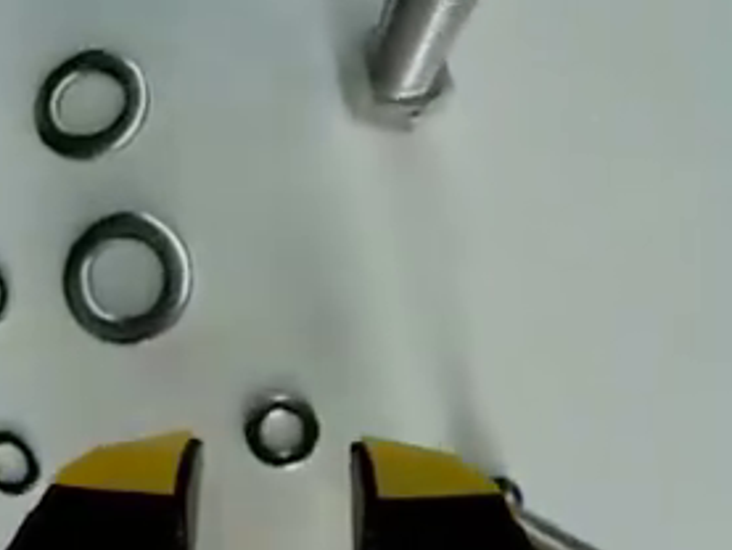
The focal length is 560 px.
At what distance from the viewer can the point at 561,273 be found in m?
0.160

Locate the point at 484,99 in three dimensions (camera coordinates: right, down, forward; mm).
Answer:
(38, -52, 165)

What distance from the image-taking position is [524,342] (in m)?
0.155

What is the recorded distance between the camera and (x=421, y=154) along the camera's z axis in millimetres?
158

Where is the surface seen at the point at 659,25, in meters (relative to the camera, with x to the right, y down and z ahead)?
(0.121, -0.091, 0.185)

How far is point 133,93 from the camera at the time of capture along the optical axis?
146 mm

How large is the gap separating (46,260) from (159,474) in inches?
3.24

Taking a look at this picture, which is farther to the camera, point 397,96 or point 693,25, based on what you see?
point 693,25

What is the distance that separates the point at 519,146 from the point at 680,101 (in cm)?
7.8

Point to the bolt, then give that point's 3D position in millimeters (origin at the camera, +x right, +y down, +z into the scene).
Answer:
(424, 6), at (14, -56, 110)

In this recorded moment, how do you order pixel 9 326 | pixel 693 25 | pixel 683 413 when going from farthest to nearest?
pixel 693 25
pixel 683 413
pixel 9 326

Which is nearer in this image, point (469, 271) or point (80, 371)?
point (80, 371)

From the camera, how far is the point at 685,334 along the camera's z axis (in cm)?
16.5

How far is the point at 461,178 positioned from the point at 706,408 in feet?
0.387

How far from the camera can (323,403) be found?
0.143 meters

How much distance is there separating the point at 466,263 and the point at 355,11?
8.4 cm

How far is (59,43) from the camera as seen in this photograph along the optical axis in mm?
145

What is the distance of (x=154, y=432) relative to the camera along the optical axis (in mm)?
135
